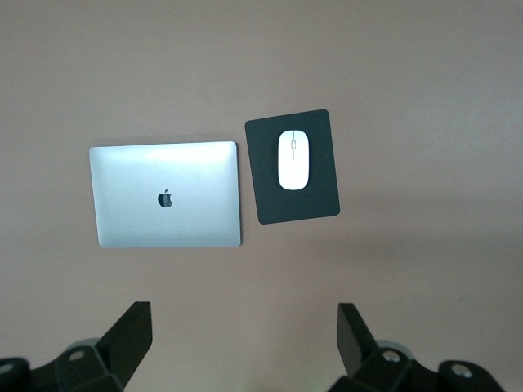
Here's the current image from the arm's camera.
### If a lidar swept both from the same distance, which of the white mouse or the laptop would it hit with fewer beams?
the white mouse

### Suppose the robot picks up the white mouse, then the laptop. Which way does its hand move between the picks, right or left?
left

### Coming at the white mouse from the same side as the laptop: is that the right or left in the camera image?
left

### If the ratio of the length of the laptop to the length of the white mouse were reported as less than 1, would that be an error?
yes

